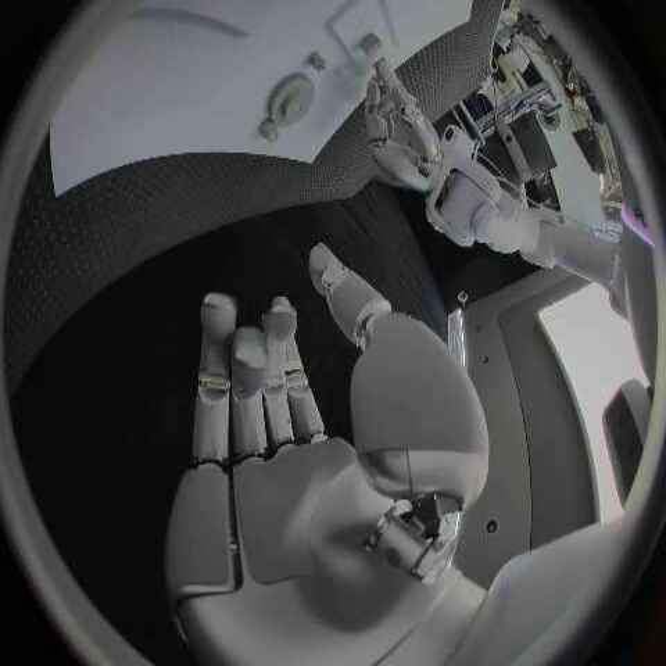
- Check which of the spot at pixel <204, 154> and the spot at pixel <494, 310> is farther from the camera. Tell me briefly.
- The spot at pixel <494, 310>.
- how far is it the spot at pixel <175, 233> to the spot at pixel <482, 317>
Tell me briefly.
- Around 364.7 centimeters, point to point.
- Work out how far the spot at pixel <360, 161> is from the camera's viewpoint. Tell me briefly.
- Around 47.0 centimeters.
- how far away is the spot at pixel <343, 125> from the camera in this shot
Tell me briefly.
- Around 27.1 centimeters.
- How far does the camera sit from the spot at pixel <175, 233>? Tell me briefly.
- About 20.6 centimeters from the camera.
